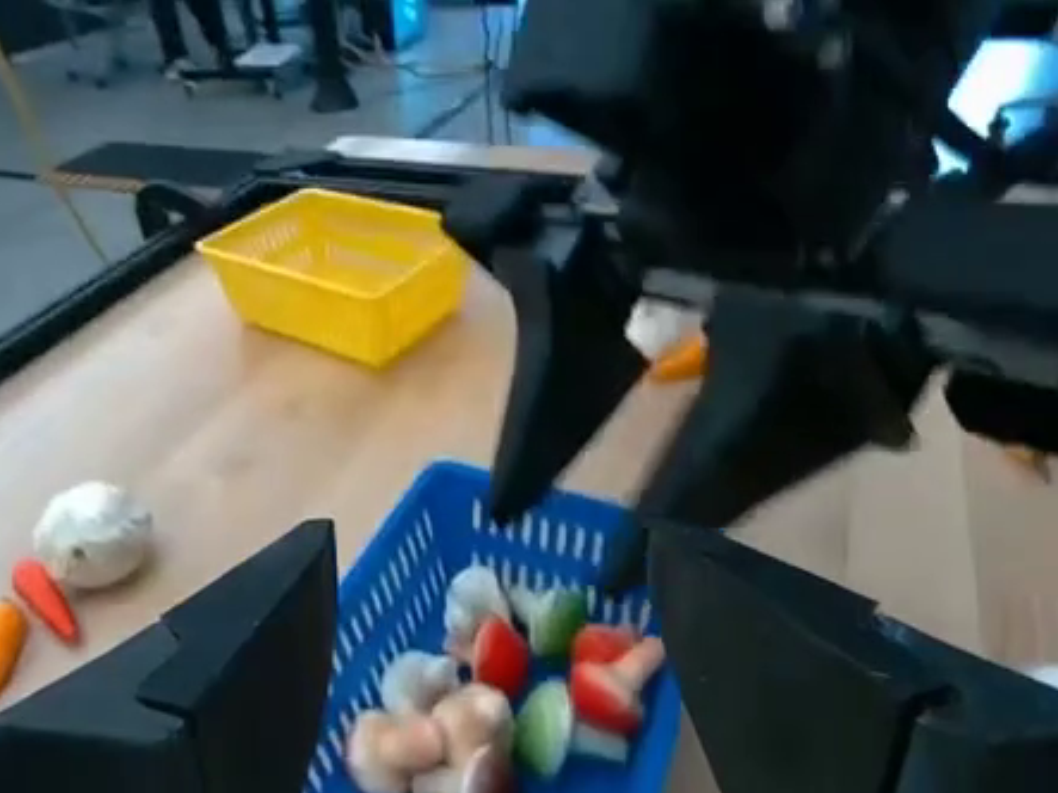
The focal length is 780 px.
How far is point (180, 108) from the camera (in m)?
4.147
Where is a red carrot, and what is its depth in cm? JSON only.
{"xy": [39, 591], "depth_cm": 33.2}
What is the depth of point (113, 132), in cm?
391.3
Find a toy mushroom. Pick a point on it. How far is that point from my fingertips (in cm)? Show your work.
Where the fingertips would meet: at (491, 566), depth ≈ 11.0 cm
Toy mushroom: at (607, 684), depth ≈ 25.8 cm
Forward = object depth - fingertip depth = 25.8 - 11.0 = 14.8 cm
Right of the fingertips ≈ 5.3 cm
Down from the fingertips ≈ 6.5 cm
Distance = sqrt(forward^2 + right^2 + down^2) = sqrt(14.8^2 + 5.3^2 + 6.5^2) = 17.0 cm
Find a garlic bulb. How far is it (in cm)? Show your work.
Location: (91, 538)
Edges: (52, 575), (130, 497)
Span in the image = sqrt((130 - 52)^2 + (575 - 497)^2) = 110 px
True span ≈ 4.5 cm
Depth = focal length * true span / span in the image = 780 * 4.5 / 110 = 31.9 cm
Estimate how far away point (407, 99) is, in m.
3.938
